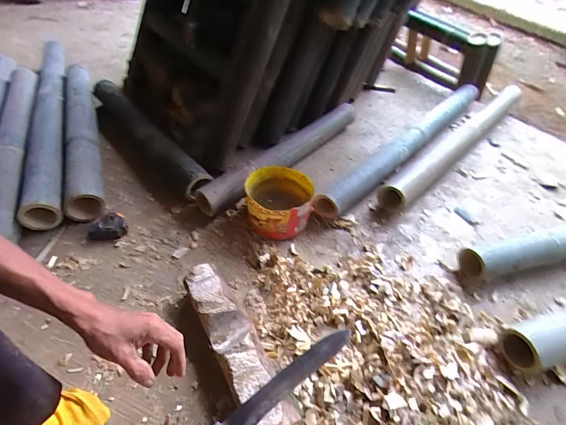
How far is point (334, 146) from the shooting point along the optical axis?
38.03 inches

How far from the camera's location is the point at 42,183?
698 millimetres

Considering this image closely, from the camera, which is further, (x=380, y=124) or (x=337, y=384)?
(x=380, y=124)

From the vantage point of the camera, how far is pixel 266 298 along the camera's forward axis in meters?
0.629

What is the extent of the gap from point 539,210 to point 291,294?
676 mm

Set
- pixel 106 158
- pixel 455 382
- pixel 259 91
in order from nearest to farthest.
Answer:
pixel 455 382 → pixel 106 158 → pixel 259 91

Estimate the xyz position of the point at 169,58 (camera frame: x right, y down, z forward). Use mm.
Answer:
(-358, -485, 1013)

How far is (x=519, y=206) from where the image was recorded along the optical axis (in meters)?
0.812

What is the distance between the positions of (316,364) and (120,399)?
1.016 feet

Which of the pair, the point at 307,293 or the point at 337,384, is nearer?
the point at 337,384

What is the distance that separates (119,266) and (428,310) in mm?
622

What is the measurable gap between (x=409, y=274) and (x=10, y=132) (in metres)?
1.044

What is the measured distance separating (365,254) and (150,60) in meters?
0.971

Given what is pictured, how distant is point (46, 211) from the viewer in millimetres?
675

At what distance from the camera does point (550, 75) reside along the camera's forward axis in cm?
141.4

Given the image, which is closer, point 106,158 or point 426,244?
point 426,244

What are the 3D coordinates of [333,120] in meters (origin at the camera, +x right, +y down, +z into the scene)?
(0.150, -0.273, 0.949)

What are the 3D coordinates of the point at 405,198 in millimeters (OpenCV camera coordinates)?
(293, -34, 768)

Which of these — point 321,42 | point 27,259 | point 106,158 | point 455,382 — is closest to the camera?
point 27,259

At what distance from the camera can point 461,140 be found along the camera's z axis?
904mm

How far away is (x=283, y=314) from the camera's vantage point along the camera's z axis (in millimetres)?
593

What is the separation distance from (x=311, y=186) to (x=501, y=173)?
546mm

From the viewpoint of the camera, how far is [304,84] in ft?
2.786
